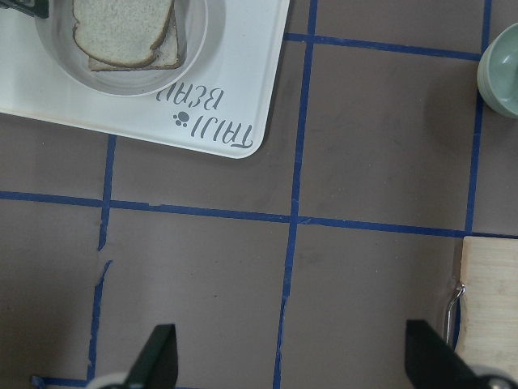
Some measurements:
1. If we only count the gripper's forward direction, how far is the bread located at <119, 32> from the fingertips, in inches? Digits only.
12.3
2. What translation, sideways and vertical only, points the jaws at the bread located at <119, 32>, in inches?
7.1 to the left, then 8.5 up
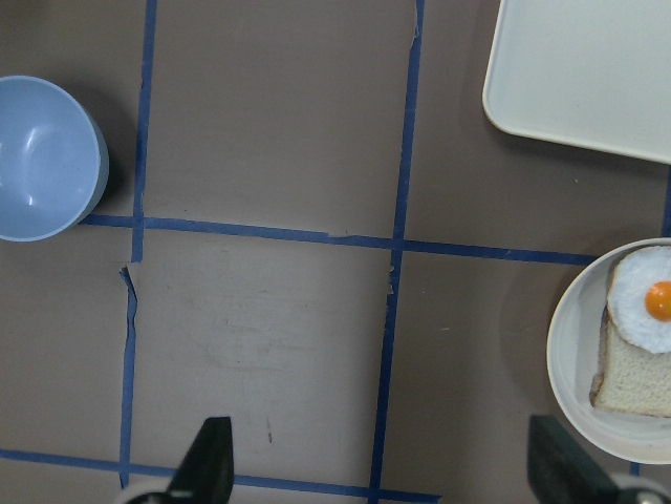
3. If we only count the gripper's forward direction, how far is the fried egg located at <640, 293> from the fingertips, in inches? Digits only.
10.0
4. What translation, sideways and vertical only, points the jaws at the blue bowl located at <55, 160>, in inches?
10.8 to the left, then 4.3 up
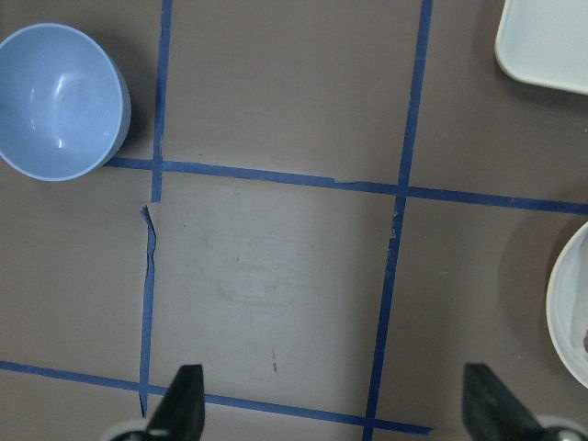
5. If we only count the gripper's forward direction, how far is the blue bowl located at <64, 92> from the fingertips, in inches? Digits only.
10.8
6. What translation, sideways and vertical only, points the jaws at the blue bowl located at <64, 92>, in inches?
9.5 to the left, then 6.1 up
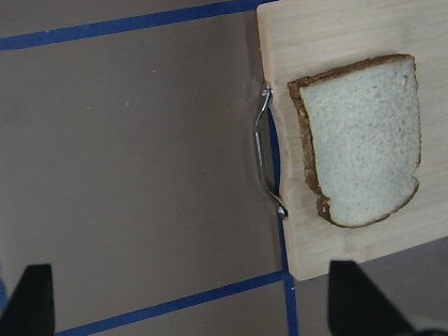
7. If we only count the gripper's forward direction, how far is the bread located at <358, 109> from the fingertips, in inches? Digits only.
9.7
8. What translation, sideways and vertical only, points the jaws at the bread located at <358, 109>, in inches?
6.1 to the right, then 0.8 up
